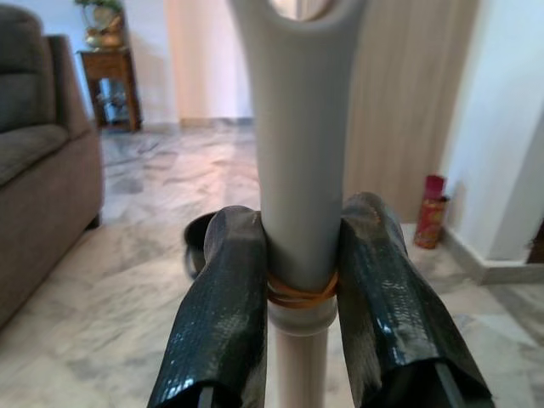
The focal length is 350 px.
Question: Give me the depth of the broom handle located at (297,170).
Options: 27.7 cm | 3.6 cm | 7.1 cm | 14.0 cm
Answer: 7.1 cm

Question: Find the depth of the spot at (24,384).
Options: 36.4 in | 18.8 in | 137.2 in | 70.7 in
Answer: 36.4 in

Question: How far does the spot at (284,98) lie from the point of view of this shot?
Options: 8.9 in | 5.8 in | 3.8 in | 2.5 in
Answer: 2.5 in

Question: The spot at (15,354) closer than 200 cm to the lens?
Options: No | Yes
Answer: Yes

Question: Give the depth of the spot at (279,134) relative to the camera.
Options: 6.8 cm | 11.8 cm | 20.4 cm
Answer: 6.8 cm

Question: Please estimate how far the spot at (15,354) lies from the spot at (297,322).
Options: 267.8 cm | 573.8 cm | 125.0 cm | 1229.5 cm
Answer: 125.0 cm

